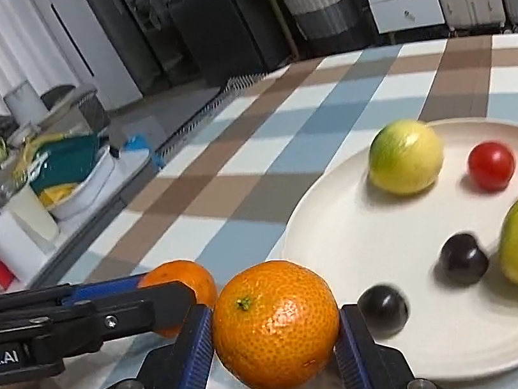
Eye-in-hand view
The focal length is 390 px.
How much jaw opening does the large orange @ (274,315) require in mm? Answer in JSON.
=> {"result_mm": 37}
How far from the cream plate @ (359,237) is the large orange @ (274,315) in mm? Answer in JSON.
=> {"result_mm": 155}
